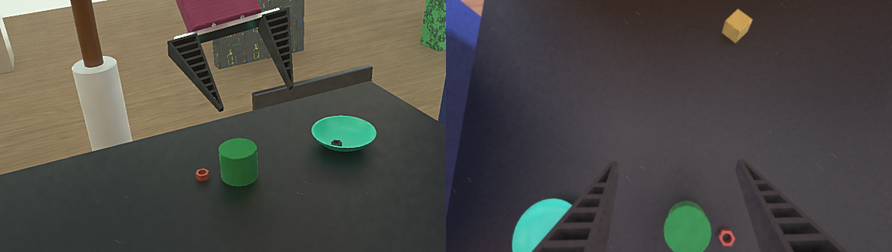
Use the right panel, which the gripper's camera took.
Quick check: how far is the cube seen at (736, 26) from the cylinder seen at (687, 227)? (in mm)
266 mm

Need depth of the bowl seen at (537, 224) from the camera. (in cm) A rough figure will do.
27 cm

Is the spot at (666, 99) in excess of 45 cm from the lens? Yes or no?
no

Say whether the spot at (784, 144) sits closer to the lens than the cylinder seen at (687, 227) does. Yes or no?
no

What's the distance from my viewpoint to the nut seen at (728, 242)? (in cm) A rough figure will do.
25 cm

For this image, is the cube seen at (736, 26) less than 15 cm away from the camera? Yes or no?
no

